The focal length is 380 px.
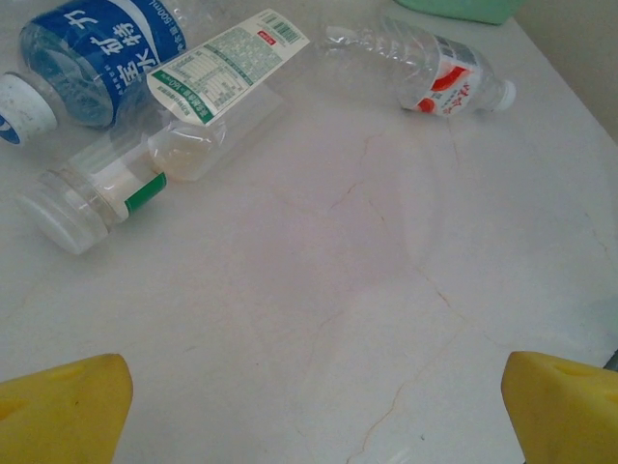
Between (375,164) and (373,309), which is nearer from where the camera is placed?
(373,309)

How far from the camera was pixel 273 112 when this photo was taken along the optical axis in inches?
12.05

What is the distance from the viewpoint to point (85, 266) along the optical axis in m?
0.21

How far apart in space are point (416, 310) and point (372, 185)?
0.348 feet

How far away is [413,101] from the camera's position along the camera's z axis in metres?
0.35

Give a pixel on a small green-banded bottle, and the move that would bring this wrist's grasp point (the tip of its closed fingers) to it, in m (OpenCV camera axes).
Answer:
(92, 198), offset (-0.107, -0.051, 0.089)

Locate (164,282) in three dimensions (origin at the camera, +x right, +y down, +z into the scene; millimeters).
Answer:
(-83, 30, 218)

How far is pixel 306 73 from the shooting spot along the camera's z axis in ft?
1.12

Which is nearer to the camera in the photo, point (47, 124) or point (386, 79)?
point (47, 124)

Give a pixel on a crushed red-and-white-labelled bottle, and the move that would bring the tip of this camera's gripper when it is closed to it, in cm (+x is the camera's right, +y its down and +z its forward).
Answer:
[435, 72], offset (10.7, -17.2, 23.3)

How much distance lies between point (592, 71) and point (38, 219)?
720 mm

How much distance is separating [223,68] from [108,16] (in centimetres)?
6.6

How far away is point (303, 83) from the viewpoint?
33.4cm

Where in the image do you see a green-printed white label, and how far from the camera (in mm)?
(227, 63), 224 mm

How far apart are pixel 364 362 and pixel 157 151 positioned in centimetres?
17.6

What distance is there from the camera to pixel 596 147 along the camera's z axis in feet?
1.61

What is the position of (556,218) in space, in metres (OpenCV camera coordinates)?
(0.257, -0.013, 0.391)

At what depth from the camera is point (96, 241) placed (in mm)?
189

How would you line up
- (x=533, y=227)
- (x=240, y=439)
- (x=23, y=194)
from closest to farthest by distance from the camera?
(x=23, y=194)
(x=240, y=439)
(x=533, y=227)

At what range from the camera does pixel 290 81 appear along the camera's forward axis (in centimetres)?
32.8

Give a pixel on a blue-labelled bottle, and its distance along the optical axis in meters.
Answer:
(87, 48), 0.198 meters
